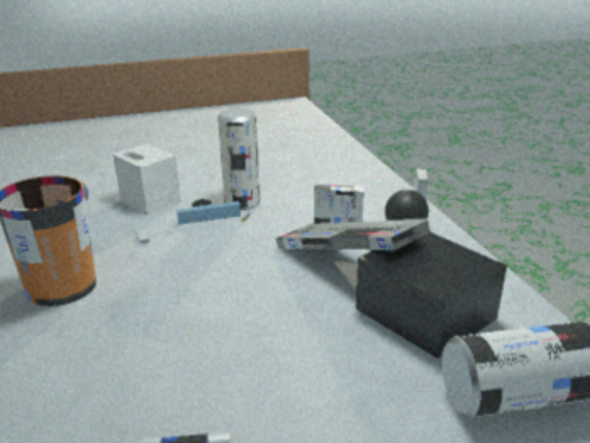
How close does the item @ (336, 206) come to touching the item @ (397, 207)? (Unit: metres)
0.027 m.
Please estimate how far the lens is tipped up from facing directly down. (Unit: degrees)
63°.
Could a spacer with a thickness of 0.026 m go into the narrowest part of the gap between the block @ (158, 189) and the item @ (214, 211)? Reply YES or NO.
YES.
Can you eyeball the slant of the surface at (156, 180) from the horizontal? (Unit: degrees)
90°.
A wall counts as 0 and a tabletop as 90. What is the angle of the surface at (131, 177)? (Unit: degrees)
0°.
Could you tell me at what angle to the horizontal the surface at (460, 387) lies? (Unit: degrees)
90°.
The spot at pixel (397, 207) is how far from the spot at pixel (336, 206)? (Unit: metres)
0.084 m.
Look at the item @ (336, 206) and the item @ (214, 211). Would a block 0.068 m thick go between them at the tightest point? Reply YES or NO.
YES.
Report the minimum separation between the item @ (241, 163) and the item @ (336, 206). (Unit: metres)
0.089 m.
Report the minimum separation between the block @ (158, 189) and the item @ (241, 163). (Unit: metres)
0.064 m.
